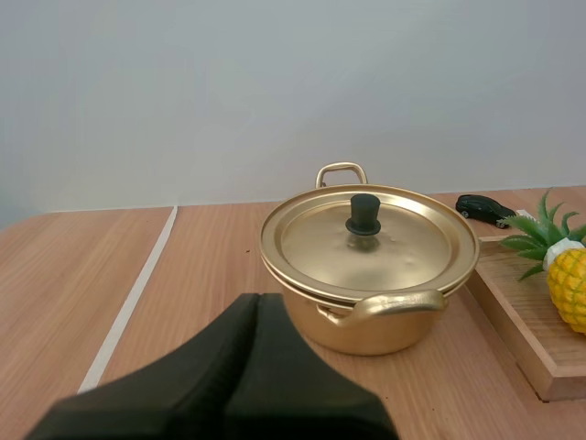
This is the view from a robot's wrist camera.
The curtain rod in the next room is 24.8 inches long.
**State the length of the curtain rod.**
24.8 inches

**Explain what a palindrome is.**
A palindrome is a word or phrase that reads the same forwards and backwards.

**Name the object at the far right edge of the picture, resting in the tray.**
A toy pineapple

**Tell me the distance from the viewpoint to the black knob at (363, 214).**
That's 27.2 cm.

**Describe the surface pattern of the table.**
Light brown wood grain

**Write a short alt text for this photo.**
A gold-coloured lidded pot sits on a wooden table beside a wooden tray holding a toy pineapple.

